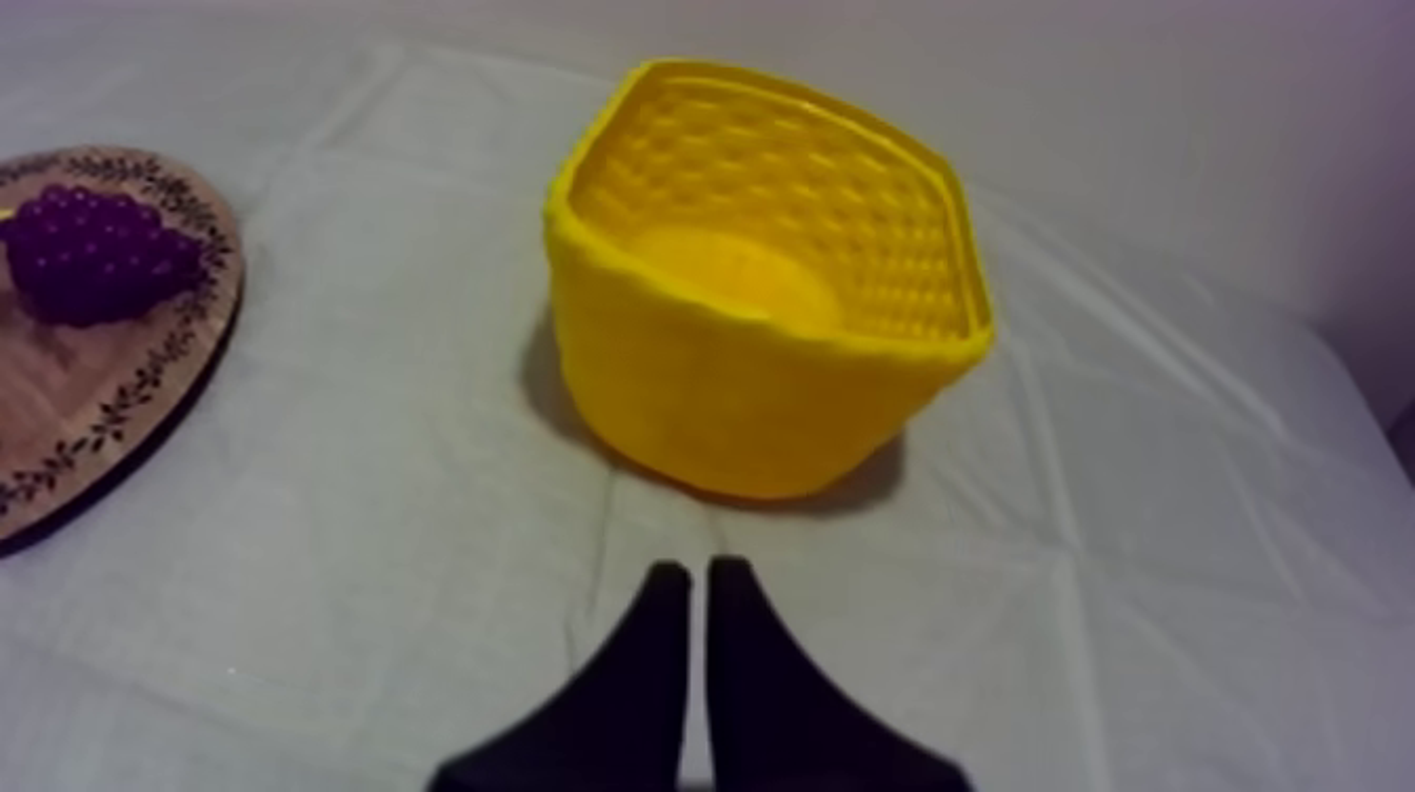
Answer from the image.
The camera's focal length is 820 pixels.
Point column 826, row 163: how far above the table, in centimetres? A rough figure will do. 7 centimeters
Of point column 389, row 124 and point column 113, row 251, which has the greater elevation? point column 113, row 251
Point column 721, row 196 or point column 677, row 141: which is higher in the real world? point column 677, row 141
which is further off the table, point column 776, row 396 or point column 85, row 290 point column 776, row 396
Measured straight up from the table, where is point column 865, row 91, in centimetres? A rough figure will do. 4 centimeters
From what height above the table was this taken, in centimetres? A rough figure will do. 27 centimeters
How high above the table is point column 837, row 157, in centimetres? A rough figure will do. 7 centimeters
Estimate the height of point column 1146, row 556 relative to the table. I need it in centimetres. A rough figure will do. 0 centimeters
